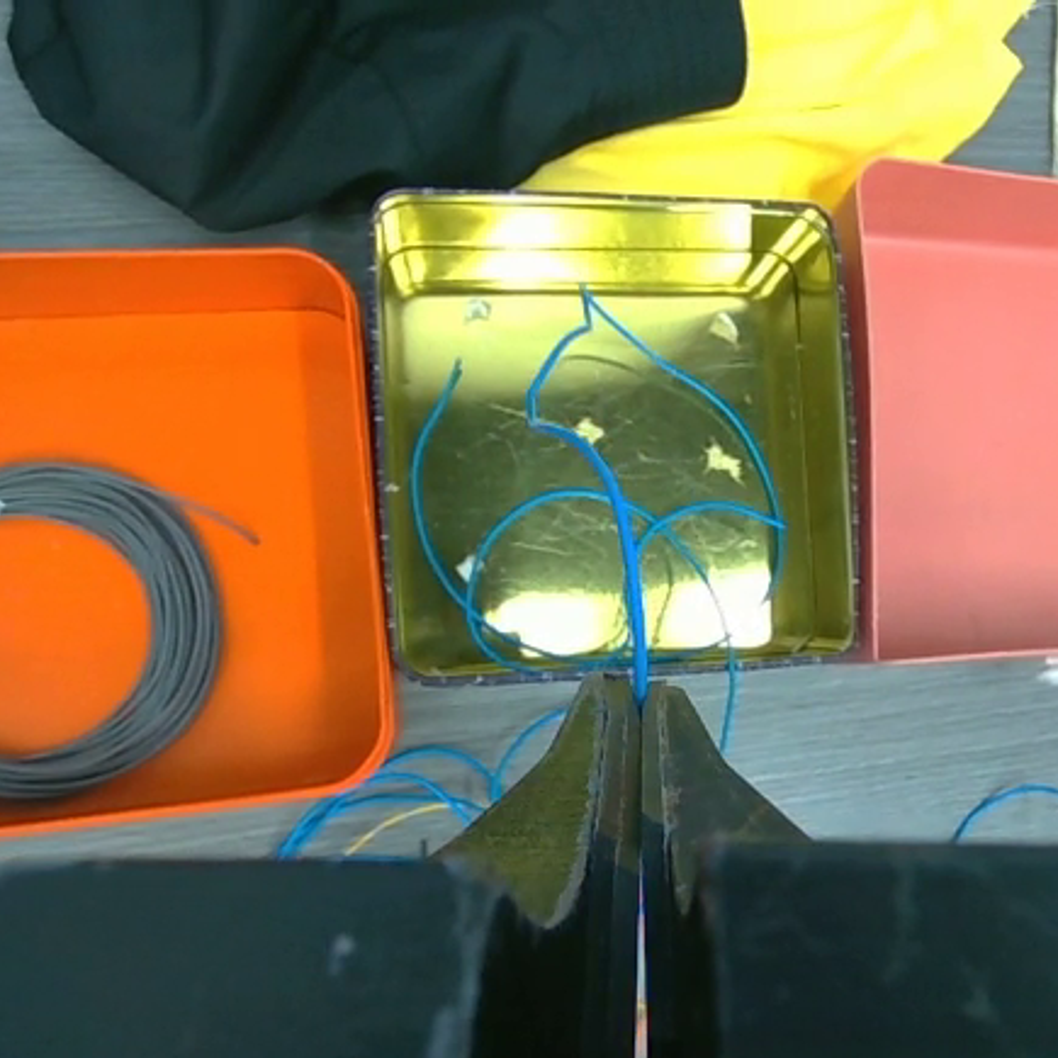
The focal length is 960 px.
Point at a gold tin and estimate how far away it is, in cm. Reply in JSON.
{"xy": [723, 285], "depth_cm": 39.6}
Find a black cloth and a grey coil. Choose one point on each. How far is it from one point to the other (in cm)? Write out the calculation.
Black cloth: at (254, 110), depth ≈ 32.5 cm
Grey coil: at (108, 504), depth ≈ 34.4 cm
Offset across the image ≈ 14.7 cm
Depth offset = 34.4 − 32.5 = 1.9 cm
Distance = √(offset across the image² + depth offset²) = √(14.7² + 1.9²) = 14.8 cm
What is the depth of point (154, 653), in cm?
34.6
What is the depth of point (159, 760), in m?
0.34
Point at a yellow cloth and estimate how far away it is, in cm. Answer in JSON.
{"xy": [854, 79], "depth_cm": 39.5}
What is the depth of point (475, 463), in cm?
37.5
